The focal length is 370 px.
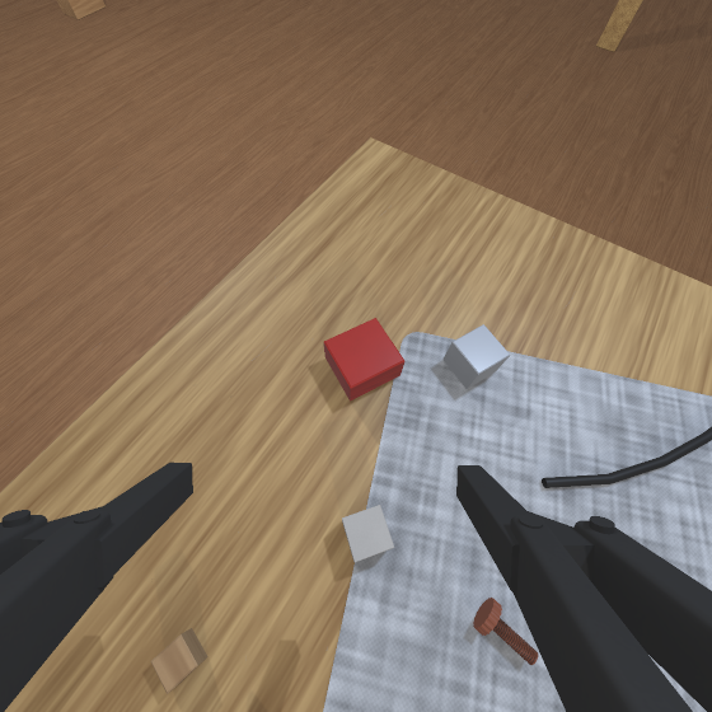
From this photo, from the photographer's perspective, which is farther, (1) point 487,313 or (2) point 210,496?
(1) point 487,313

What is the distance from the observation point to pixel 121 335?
1.16 meters

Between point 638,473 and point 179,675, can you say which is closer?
point 179,675

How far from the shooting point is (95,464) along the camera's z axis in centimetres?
25.2

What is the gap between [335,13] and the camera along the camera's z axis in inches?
84.02

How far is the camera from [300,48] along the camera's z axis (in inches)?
76.75

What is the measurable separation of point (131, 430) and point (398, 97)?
6.645 ft

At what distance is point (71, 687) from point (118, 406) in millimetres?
160

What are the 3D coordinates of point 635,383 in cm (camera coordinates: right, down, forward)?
(21.8, 2.1, 29.0)

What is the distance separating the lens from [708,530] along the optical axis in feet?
0.80

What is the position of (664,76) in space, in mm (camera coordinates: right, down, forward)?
(1605, -1452, 1931)

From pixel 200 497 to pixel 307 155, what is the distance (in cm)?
162.7

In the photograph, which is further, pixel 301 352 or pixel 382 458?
pixel 301 352

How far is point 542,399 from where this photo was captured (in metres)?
0.28

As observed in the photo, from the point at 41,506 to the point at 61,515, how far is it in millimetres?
16

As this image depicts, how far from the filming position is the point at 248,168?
4.993 feet

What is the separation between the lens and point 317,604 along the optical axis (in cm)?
22.0
